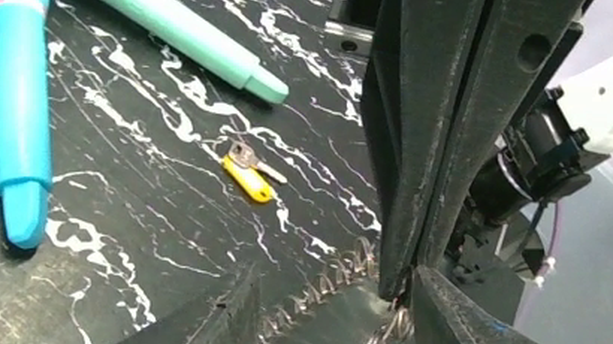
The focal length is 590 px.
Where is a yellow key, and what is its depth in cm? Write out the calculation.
Pixel: (248, 178)
Edges: (225, 155), (270, 199)
Span in the image = √((270 - 225)² + (199 - 155)²) = 63 px
Actual span ≈ 5.0 cm
Depth = focal length · actual span / span in the image = 590 · 5.0 / 63 = 46.8 cm
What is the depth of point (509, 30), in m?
0.15
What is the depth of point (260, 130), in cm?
50.4
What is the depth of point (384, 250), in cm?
17.4
